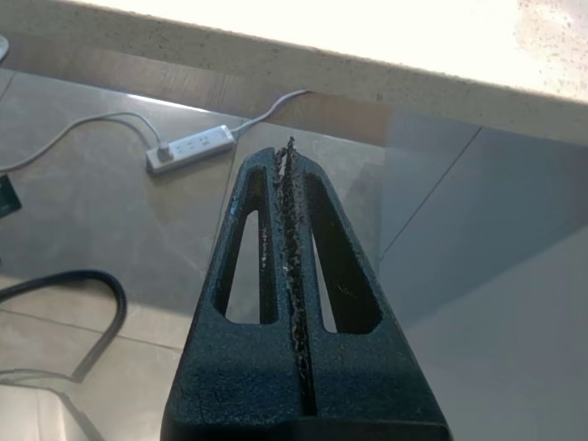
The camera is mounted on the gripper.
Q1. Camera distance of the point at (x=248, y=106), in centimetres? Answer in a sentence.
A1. From the lens, the point at (x=248, y=106) is about 140 cm away.

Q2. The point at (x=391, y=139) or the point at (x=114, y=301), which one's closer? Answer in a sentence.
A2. Looking at the point at (x=114, y=301) and the point at (x=391, y=139), what sits nearer the lens is the point at (x=114, y=301).

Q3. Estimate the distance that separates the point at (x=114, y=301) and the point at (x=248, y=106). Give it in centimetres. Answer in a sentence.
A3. The real-world distance between the point at (x=114, y=301) and the point at (x=248, y=106) is approximately 62 cm.

